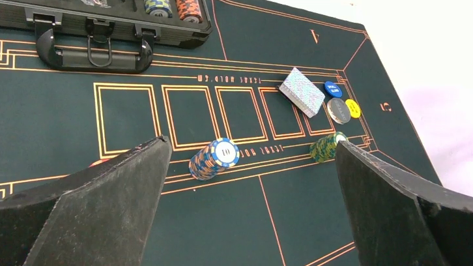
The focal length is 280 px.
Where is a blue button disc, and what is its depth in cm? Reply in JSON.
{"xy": [332, 89], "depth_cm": 65.2}
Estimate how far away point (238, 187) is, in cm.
42.8
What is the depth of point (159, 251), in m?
0.335
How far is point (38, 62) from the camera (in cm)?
35.2
